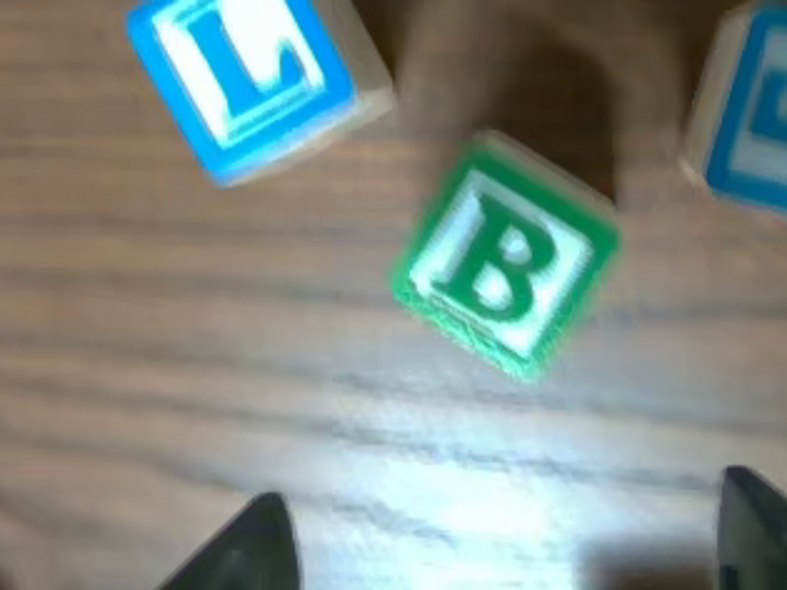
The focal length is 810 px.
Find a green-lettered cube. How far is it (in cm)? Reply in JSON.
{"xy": [518, 238], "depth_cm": 13.3}
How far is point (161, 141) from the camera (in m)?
0.17
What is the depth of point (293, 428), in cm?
17.8
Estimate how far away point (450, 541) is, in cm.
17.9
